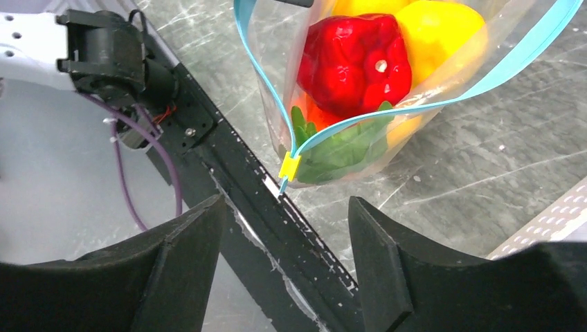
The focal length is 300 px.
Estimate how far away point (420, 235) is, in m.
0.093
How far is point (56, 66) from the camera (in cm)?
28.5
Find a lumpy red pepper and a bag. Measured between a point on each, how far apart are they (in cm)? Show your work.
Lumpy red pepper: at (355, 70), depth ≈ 19.8 cm
Bag: at (355, 103), depth ≈ 20.3 cm
Gap in the image plane ≈ 2.0 cm
Depth gap = 20.3 − 19.8 = 0.5 cm
Distance = √(gap in the image plane² + depth gap²) = √(2.0² + 0.5²) = 2.1 cm
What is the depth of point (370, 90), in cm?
20.5
